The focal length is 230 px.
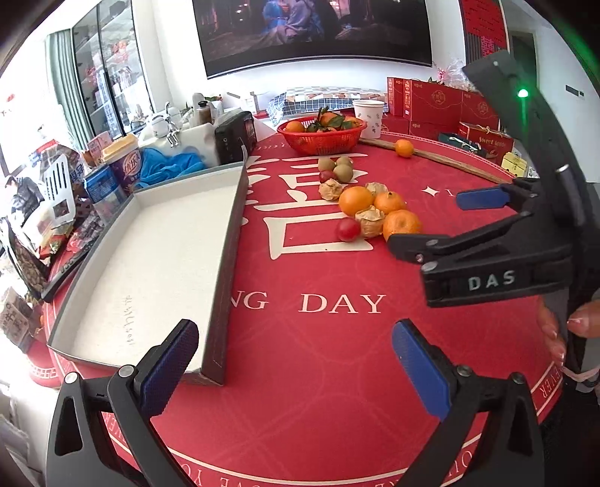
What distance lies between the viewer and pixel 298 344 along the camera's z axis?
0.493 feet

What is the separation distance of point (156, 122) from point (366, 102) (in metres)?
0.433

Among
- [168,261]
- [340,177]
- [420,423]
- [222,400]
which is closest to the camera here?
[420,423]

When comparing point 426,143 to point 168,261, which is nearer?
point 168,261

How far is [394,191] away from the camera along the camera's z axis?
10.70 inches

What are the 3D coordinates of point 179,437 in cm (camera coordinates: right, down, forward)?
(-7.6, 12.1, 10.4)

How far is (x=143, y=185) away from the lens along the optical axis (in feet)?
1.052

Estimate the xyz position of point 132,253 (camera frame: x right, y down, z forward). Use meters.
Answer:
(-0.210, -0.004, 0.246)

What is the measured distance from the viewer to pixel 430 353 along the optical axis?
0.241 feet

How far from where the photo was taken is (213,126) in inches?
13.21

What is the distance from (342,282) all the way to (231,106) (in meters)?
1.969

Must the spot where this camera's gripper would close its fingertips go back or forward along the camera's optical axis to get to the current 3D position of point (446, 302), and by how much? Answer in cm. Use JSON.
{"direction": "back", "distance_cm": 4.3}

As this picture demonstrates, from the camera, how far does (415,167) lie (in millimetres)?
322

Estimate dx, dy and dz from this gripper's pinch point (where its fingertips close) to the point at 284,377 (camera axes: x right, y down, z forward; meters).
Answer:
(-0.006, 0.043, 0.004)

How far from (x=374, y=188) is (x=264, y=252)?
13.7 cm

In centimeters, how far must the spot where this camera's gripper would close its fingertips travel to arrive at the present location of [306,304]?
4.3

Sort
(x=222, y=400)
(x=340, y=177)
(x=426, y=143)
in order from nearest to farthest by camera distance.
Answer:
1. (x=222, y=400)
2. (x=340, y=177)
3. (x=426, y=143)

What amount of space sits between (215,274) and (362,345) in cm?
14.1

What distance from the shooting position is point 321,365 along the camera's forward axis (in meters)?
0.137

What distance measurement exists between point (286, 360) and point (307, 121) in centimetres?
47.1

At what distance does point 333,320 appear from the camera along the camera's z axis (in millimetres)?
160

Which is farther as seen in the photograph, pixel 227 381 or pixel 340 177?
pixel 340 177

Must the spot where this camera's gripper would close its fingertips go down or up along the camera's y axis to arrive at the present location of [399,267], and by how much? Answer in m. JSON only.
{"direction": "up", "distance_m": 0.025}

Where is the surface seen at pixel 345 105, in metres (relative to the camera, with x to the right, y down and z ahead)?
(0.353, -1.031, 1.299)

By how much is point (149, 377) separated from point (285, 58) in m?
1.967

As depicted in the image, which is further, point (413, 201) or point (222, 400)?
point (413, 201)

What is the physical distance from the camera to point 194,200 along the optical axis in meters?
0.314
